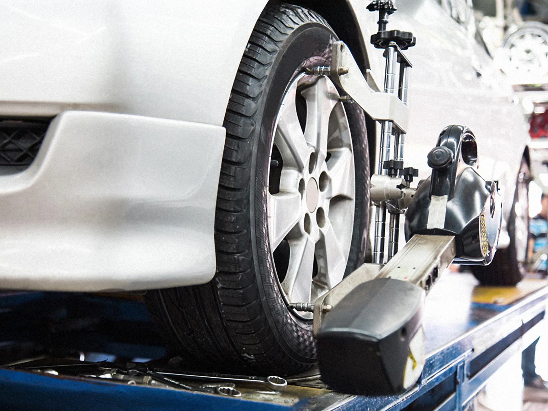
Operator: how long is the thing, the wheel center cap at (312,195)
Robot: 0.06 m.
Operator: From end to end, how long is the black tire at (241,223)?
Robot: 0.59 m.
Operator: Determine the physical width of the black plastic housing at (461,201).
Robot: 0.15 m.
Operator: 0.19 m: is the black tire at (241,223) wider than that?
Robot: Yes.
